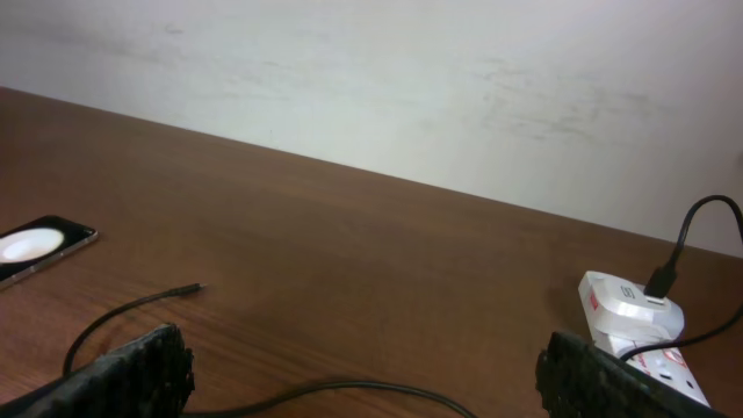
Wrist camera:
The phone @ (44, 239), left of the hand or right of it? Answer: left
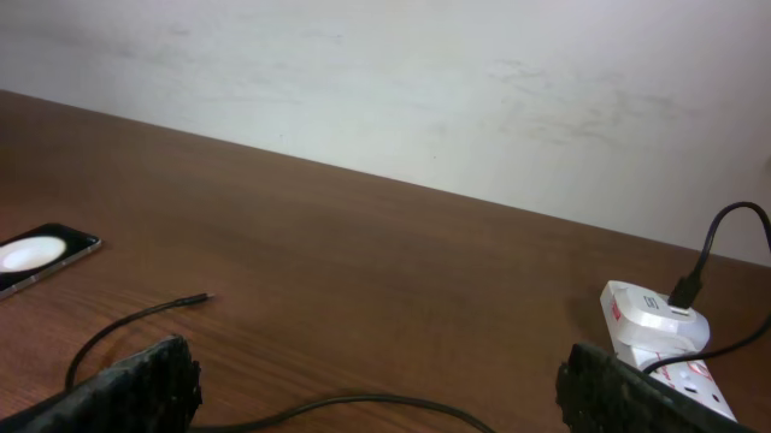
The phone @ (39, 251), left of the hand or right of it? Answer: left
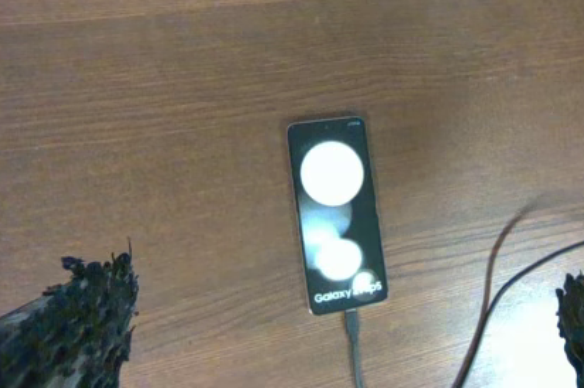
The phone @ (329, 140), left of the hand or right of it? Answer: left
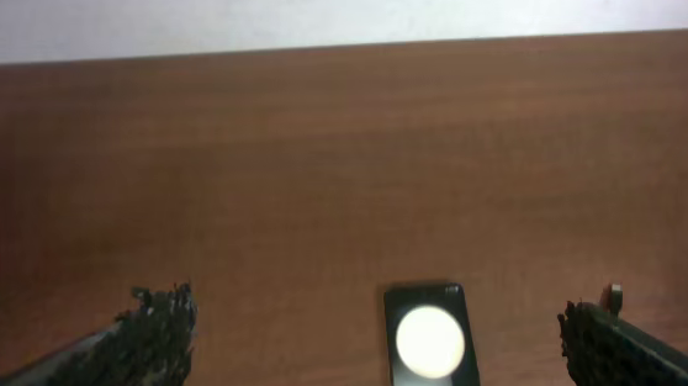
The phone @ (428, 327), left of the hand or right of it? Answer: right
